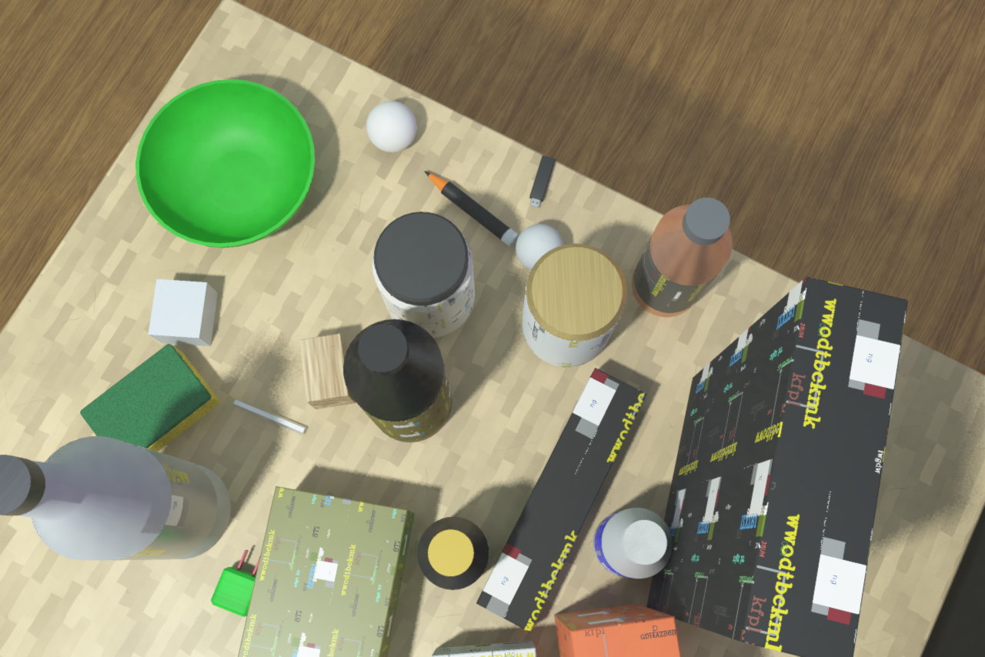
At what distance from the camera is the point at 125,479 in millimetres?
590

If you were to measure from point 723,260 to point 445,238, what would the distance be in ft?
0.66

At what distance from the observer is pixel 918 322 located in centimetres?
172.4

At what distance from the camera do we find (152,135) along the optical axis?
0.82 meters

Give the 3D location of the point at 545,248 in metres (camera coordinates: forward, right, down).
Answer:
(0.798, 0.043, -0.065)

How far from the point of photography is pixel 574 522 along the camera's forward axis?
2.458ft

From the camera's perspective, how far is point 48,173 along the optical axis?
1785 mm

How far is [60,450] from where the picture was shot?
59.9 cm

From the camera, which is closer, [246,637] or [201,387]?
[246,637]

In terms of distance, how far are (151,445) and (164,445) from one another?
0.82 inches

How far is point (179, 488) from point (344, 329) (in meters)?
0.21

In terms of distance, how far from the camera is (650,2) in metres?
1.86

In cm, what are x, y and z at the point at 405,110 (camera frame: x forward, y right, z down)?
(82.8, -7.3, -18.3)

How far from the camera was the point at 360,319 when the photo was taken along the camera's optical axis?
0.82 metres

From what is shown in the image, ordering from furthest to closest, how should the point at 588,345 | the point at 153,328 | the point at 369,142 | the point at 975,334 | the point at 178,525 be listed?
the point at 975,334 > the point at 369,142 > the point at 153,328 > the point at 588,345 > the point at 178,525

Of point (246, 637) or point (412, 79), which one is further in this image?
point (412, 79)

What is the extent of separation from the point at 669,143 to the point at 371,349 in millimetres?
1311
